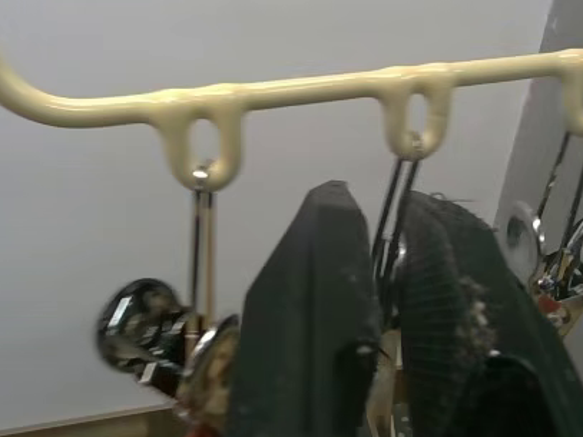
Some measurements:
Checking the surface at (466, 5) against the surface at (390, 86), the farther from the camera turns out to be the surface at (466, 5).
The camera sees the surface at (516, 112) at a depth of 896 mm.
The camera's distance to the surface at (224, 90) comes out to 94 mm.
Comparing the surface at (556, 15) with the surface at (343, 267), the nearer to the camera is the surface at (343, 267).
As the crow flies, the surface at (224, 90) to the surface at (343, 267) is 39 mm.
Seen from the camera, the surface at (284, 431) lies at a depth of 59 mm.
